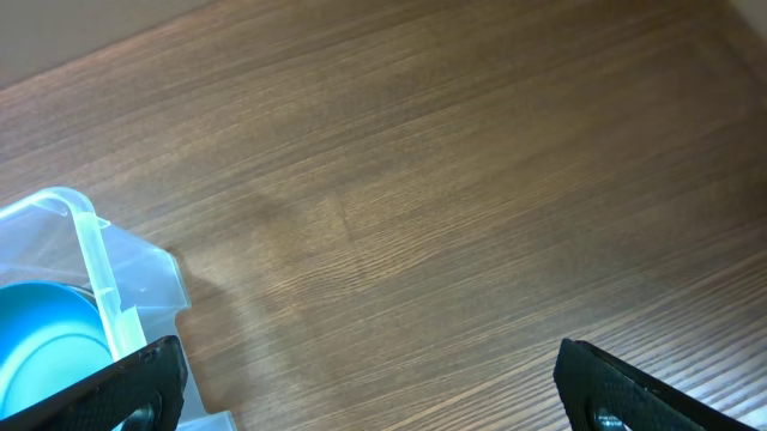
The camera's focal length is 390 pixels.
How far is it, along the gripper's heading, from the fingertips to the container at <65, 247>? 19.8 centimeters ahead.
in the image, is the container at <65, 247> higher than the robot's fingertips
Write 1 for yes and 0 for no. 1.
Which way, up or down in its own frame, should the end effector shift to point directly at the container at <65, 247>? Move down.
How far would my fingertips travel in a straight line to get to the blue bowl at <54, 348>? approx 38.5 centimeters
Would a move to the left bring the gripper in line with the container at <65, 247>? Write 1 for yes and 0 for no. 1
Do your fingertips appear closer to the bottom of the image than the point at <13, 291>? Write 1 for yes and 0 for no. 1.
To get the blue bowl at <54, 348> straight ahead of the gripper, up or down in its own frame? Move down.
